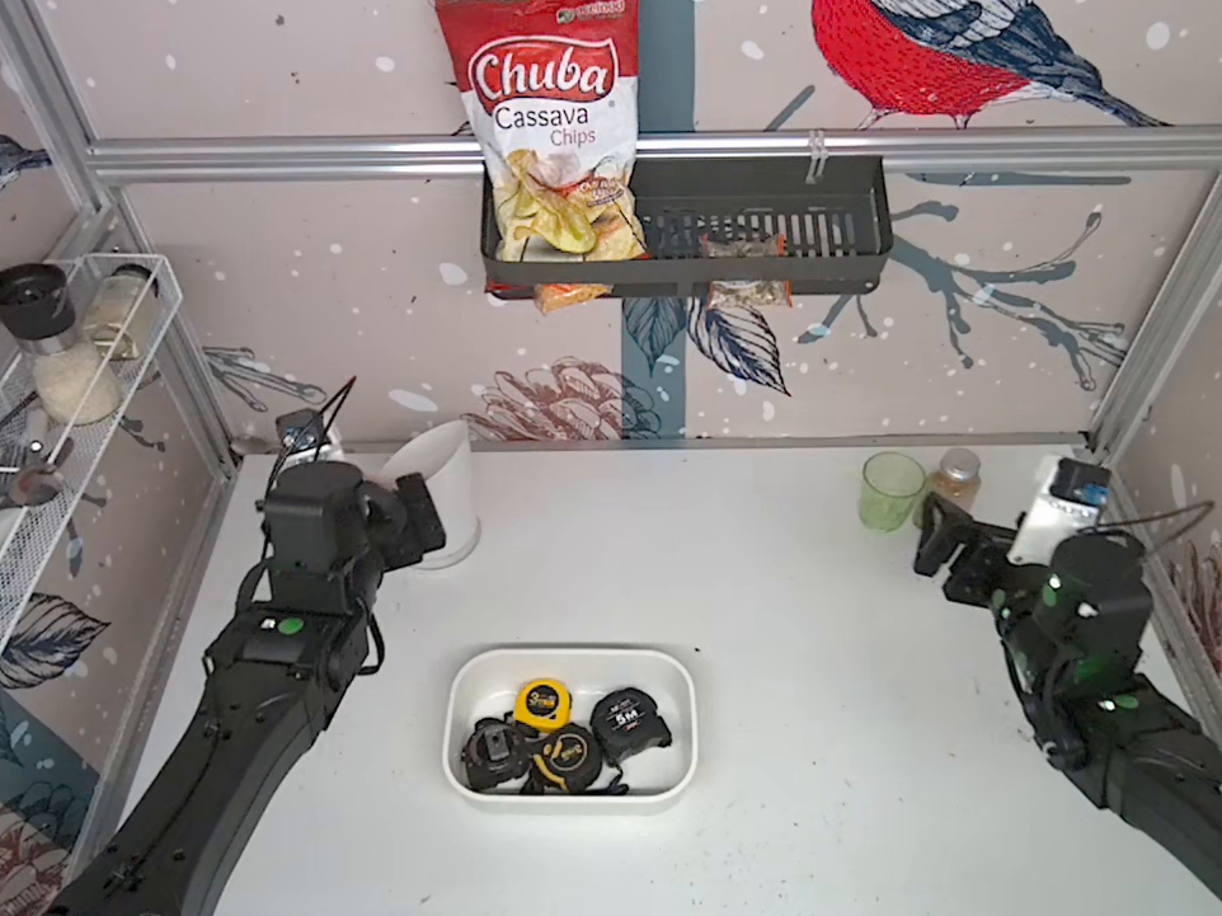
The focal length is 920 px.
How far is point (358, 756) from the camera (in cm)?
94.2
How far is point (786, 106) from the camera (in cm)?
96.0
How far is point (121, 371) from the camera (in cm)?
83.8
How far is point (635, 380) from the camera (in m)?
1.228
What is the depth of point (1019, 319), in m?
1.176
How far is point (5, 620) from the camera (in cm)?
68.6
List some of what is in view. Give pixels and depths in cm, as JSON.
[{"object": "metal spoon", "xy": [36, 483], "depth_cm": 72.1}, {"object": "black lid jar", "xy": [75, 380], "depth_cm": 79.3}, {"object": "white storage box", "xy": [482, 684], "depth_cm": 95.5}, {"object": "red cassava chips bag", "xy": [554, 88], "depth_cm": 83.0}, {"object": "green plastic cup", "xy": [892, 482], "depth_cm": 114.0}]
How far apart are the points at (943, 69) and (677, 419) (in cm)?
51.9
